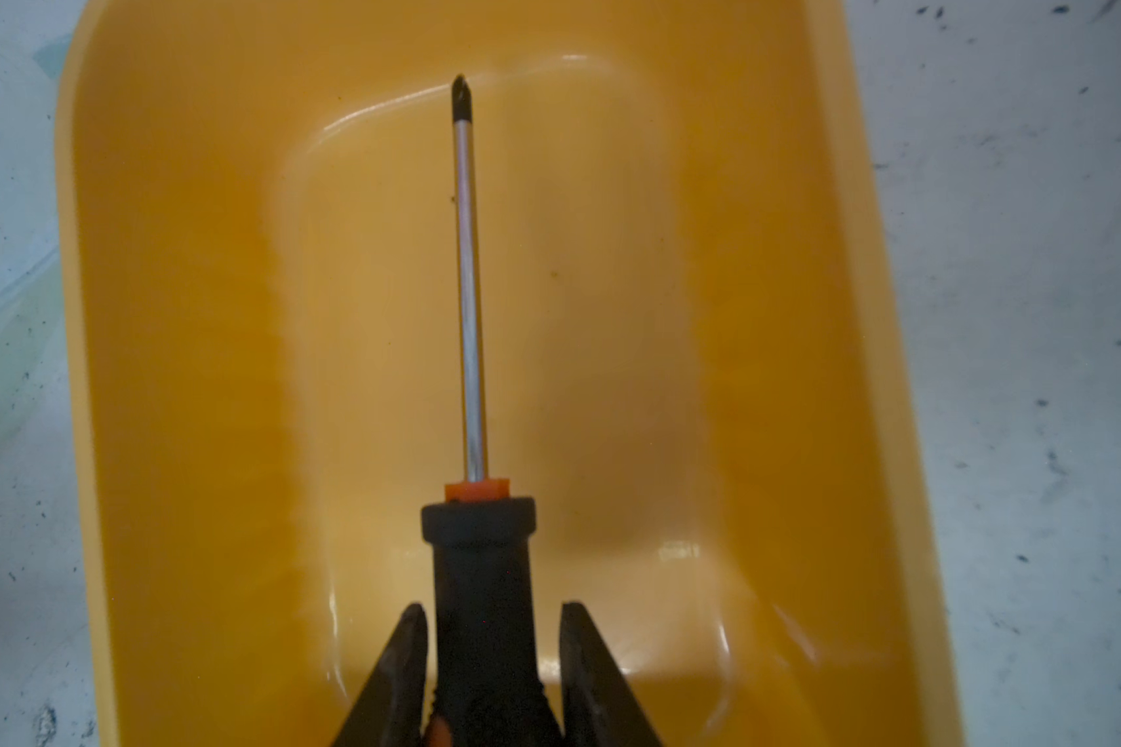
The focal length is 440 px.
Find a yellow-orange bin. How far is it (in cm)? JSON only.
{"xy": [697, 396], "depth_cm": 13.4}
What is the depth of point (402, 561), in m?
0.153
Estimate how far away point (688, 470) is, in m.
0.137
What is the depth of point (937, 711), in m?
0.068
